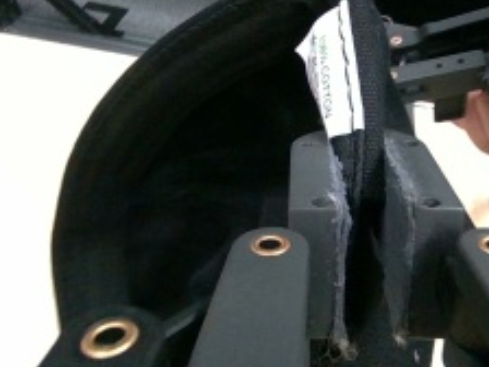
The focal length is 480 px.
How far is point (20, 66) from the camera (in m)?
0.424
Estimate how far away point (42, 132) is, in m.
0.376
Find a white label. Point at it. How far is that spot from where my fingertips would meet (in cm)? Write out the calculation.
Where the fingertips would meet: pixel (352, 171), depth ≈ 11.4 cm
White label: pixel (326, 51), depth ≈ 10.6 cm
Forward = object depth - fingertip depth = 10.6 - 11.4 = -0.8 cm
Right of the fingertips ≈ -0.6 cm
Down from the fingertips ≈ -2.7 cm
Distance = √(forward² + right² + down²) = √((-0.8)² + (-0.6)² + (-2.7)²) = 2.9 cm
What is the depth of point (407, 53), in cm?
23.7
